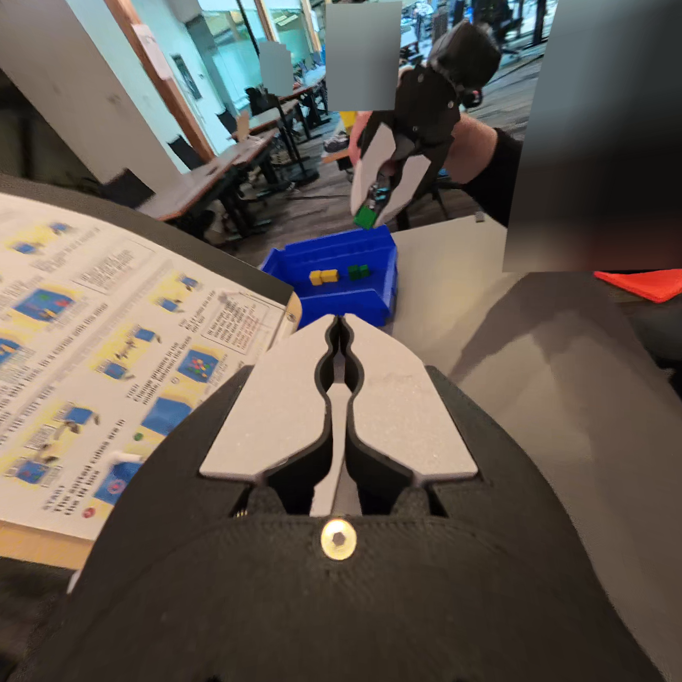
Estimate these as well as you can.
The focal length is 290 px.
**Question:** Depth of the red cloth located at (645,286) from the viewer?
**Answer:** 127.5cm

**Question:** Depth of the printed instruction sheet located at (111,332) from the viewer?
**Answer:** 27.6cm

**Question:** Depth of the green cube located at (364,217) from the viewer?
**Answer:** 33.6cm

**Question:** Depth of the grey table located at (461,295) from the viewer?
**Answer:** 54.1cm

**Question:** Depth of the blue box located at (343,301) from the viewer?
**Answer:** 50.7cm

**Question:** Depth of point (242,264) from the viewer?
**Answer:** 39.9cm

